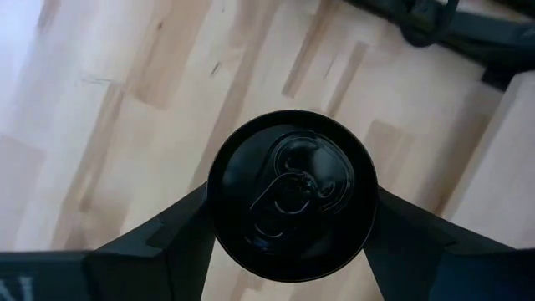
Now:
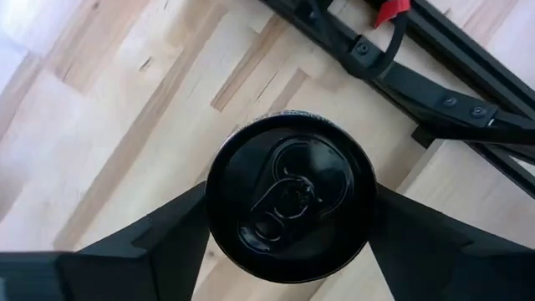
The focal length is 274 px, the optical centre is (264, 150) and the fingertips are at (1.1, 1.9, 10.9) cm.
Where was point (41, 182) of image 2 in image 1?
[141, 201]
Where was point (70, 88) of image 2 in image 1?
[152, 106]
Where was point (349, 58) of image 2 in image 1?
[410, 18]
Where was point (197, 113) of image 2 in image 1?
[271, 103]
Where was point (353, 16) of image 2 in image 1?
out of view
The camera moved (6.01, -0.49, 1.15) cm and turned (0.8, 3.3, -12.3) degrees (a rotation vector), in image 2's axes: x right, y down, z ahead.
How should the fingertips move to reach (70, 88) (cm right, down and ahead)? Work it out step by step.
In image 1: (152, 106)
Lens distortion: small
Without the rotation = (152, 106) rotated by (-0.8, -3.3, 12.3) degrees = (146, 84)
Parallax in x = 146 - 70 = 76 px
Pixels from centre = 146 - 264 = -118 px
Depth = (focal length * move right - pixels from centre * move ahead) / parallax = (274 * 6.01 - (-118) * 1.15) / 76 = (1646.74 - (-135.7)) / 76 = 1782.44 / 76 = 23.5 cm
Right of the camera ≈ -16.8 cm
Down from the camera ≈ -5.4 cm
Offset = (right, down, depth) - fingertips = (-16.8, -5.4, 23.5) - (1.1, 1.9, 10.9) = (-17.9, -7.3, 12.6) cm
Between the fingers? no
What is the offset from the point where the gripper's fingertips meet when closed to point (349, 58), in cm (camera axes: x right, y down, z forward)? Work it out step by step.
In image 1: (410, 18)
Lens distortion: small
Without the rotation = (410, 18) rotated by (-0.8, -3.3, 12.3) degrees = (413, 58)
Parallax in x = 413 - 349 = 64 px
Pixels from centre = 413 - 264 = 149 px
Depth = (focal length * move right - pixels from centre * move ahead) / parallax = (274 * 6.01 - 149 * 1.15) / 64 = (1646.74 - 171.35) / 64 = 1475.39 / 64 = 23.1 cm
Right of the camera = (x - centre x) * depth / focal length = (349 - 264) * 23.1 / 274 = 7.2 cm
Down from the camera = (y - centre y) * depth / focal length = (58 - 150) * 23.1 / 274 = -7.8 cm
Offset = (right, down, depth) - fingertips = (7.2, -7.8, 23.1) - (1.1, 1.9, 10.9) = (6.1, -9.7, 12.2) cm
Between the fingers? no
